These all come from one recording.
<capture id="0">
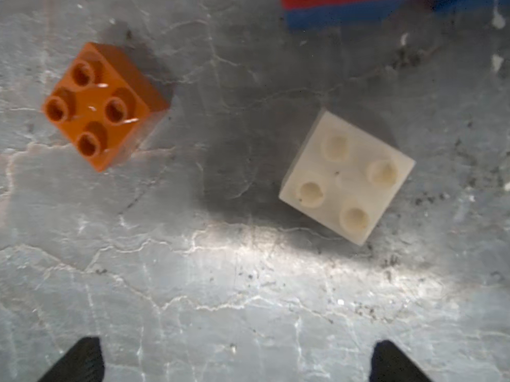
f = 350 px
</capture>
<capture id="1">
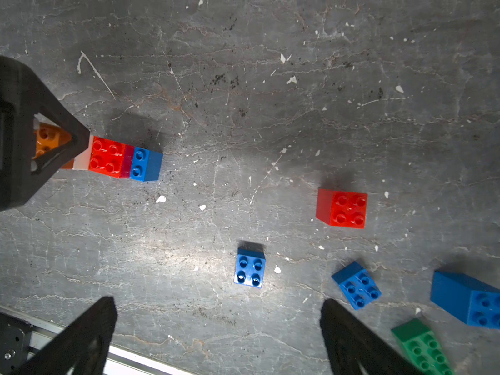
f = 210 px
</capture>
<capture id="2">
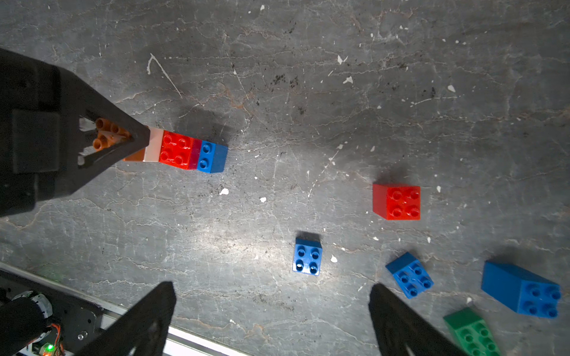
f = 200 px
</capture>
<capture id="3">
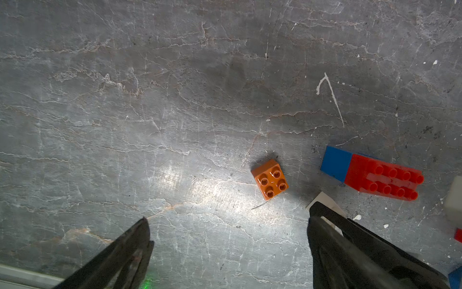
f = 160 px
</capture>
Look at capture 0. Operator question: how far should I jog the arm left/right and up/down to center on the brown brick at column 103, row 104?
4.8 cm to the left, then 5.0 cm up
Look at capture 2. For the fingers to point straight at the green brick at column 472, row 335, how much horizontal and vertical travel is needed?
21.4 cm to the right, then 15.1 cm down
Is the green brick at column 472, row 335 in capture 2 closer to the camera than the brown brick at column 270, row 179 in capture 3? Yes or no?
no
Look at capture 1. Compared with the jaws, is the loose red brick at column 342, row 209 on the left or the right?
right
